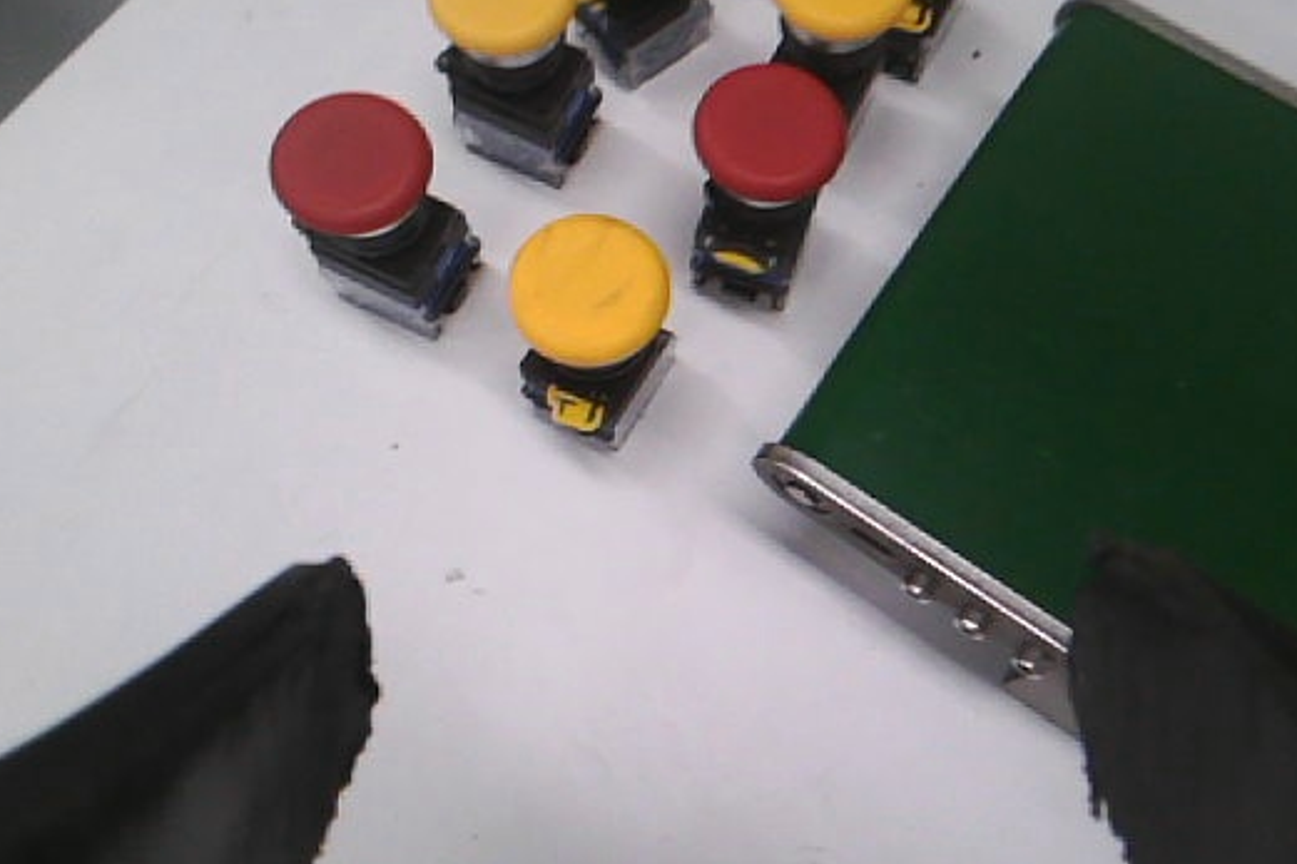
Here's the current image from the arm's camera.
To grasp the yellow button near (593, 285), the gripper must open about 3.7 cm.
